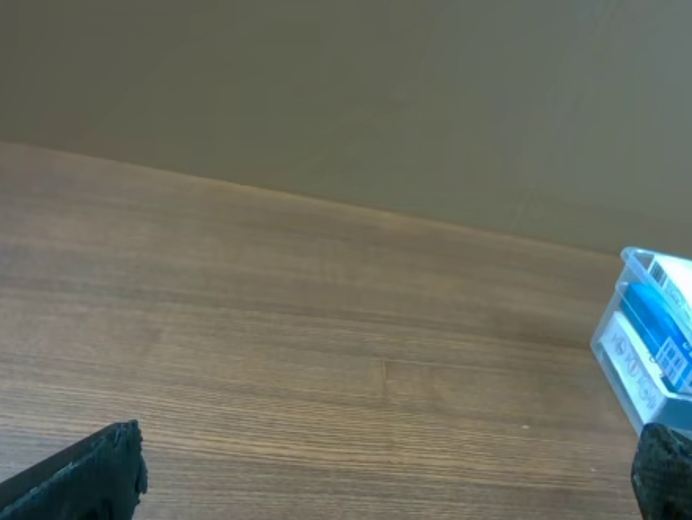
<question>Find a plain wall and give the pixel.</question>
<answer>(361, 79)</answer>
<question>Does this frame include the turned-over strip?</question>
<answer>no</answer>
